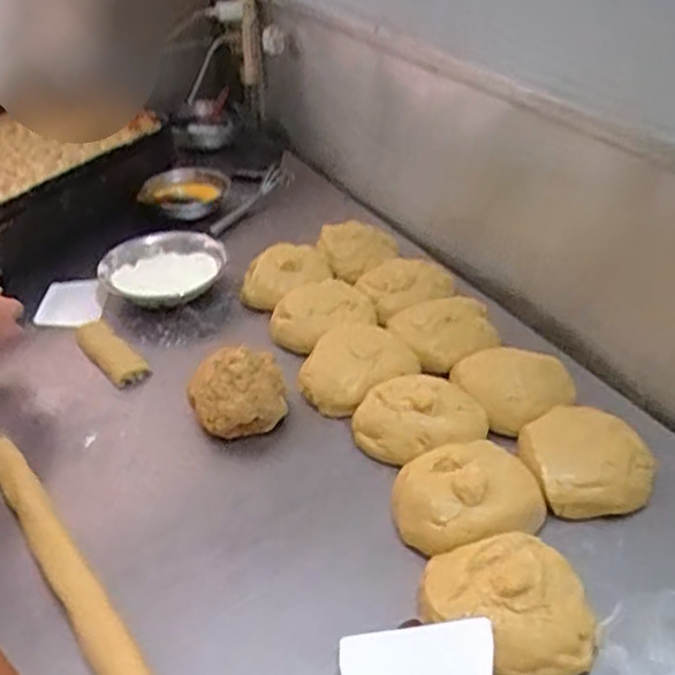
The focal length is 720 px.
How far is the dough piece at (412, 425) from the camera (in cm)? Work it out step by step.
Edge pixels: (354, 442), (476, 401)
True span ≈ 15.1 cm
Span in pixels = √((476 − 354)² + (442 − 401)²) = 129 px
Distance = focal length × true span / span in pixels = 720 × 15.1 / 129 = 84.3 cm
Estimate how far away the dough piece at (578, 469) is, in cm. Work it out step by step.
Edge pixels: (519, 457), (654, 457)
True span ≈ 14.8 cm
Span in pixels = 654 − 519 = 135 px
Distance = focal length × true span / span in pixels = 720 × 14.8 / 135 = 78.9 cm
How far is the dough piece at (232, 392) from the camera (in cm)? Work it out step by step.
Edge pixels: (187, 392), (286, 392)
True span ≈ 12.2 cm
Span in pixels = 286 − 187 = 99 px
Distance = focal length × true span / span in pixels = 720 × 12.2 / 99 = 88.7 cm
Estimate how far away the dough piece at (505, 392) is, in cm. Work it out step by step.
Edge pixels: (449, 377), (576, 398)
True span ≈ 16.0 cm
Span in pixels = √((576 − 449)² + (398 − 377)²) = 129 px
Distance = focal length × true span / span in pixels = 720 × 16.0 / 129 = 89.3 cm
